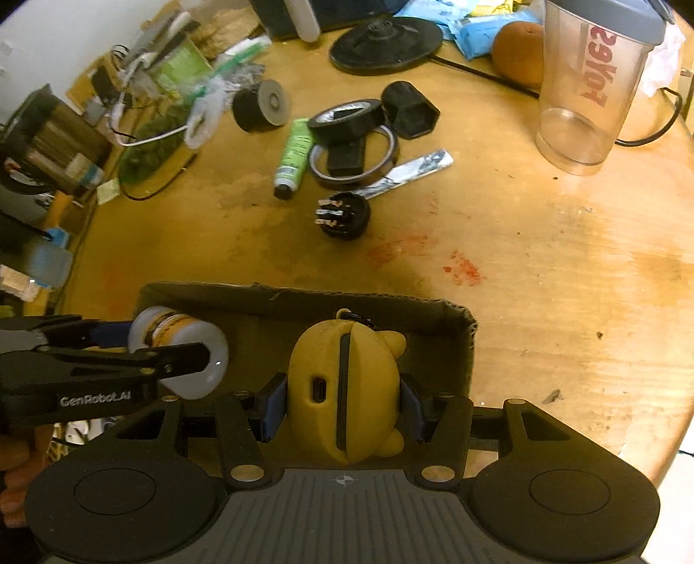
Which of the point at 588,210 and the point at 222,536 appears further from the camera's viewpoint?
the point at 588,210

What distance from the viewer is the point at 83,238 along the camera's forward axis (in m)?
0.440

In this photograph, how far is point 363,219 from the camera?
0.799 ft

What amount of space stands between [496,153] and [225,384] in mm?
309

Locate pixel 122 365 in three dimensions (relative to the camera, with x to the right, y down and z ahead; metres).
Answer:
(-0.104, 0.030, 0.126)

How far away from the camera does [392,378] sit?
0.124m

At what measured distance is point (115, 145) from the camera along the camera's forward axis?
52.7 centimetres

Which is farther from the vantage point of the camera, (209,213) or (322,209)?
(209,213)

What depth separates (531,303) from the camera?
0.666 ft

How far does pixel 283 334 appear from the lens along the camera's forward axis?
0.820 feet

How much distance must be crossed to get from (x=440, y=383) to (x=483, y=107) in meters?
0.266

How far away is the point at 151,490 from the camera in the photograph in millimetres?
45

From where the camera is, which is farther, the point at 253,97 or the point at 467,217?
the point at 253,97

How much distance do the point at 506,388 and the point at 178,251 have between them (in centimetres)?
34.3

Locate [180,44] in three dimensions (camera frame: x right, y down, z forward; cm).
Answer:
(-26.8, -42.5, 35.8)

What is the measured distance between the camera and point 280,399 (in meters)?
0.116

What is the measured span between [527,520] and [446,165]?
10.46 inches
